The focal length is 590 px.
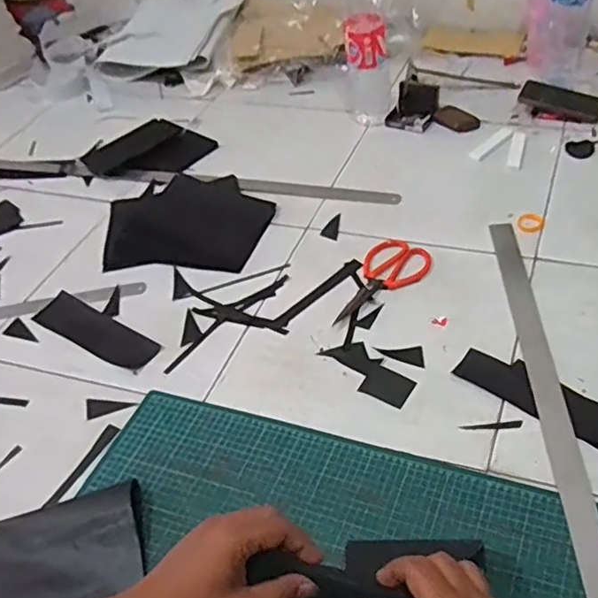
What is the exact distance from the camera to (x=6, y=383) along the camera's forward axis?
3.140ft

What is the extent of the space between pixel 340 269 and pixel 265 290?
0.417 ft

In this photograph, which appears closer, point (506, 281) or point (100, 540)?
point (100, 540)

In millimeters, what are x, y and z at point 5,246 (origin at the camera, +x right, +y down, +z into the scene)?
(-534, -88, 1217)

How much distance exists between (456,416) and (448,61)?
3.419 ft

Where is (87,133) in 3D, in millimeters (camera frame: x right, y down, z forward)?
(-466, -364, 1486)

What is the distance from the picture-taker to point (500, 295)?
2.913ft

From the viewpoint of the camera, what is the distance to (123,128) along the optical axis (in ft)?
4.81

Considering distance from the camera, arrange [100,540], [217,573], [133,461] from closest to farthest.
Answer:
[217,573], [100,540], [133,461]

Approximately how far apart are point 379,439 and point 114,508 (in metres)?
0.33

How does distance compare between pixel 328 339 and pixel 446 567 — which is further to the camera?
pixel 328 339

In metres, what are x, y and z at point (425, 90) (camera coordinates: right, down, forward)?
(0.282, -0.442, 1.310)

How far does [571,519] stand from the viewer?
0.61 m

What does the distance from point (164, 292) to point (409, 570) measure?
73.0 centimetres

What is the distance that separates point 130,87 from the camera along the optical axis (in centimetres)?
161.6

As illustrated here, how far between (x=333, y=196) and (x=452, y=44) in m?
0.74

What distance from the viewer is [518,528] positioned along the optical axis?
0.62 meters

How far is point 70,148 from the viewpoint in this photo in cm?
144.9

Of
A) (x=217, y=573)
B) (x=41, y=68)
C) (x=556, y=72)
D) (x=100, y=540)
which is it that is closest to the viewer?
(x=217, y=573)

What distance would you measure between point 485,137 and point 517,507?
80.6 cm

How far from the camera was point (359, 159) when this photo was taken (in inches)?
48.87

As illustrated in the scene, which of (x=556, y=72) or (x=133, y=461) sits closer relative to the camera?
(x=133, y=461)

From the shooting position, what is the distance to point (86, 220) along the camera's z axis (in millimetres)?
1236
